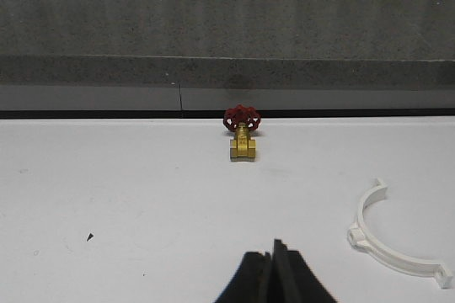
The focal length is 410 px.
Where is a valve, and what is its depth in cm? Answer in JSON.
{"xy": [240, 119], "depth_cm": 56.7}
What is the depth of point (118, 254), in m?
0.419
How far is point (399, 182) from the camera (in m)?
0.529
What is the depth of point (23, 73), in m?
0.546
